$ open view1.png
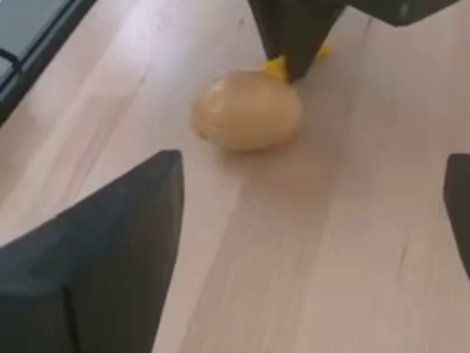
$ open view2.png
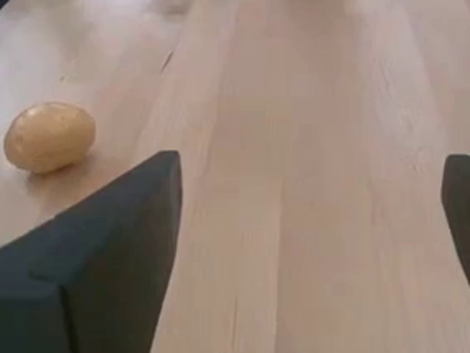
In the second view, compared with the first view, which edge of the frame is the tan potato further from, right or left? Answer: right
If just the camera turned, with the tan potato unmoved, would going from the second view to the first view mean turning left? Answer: yes
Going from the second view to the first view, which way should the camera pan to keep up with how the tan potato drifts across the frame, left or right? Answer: right
